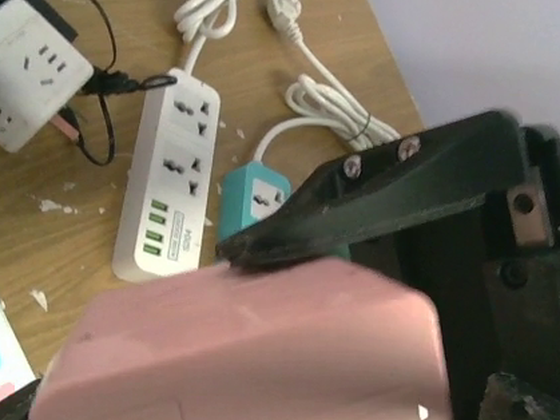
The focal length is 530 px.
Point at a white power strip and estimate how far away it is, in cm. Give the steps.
Position in the image: (162, 220)
Edges: (130, 171), (209, 185)
Size in the image = sqrt((209 - 130)^2 + (185 - 171)^2) = 80 px
True size ≈ 5.6 cm
Distance from the camera = focal length * true size / size in the image = 530 * 5.6 / 80 = 37.1 cm
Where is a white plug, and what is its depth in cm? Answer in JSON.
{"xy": [11, 70], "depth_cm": 27.5}
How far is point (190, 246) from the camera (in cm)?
35.8
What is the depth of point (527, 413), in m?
0.076
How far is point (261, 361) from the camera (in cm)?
7.2
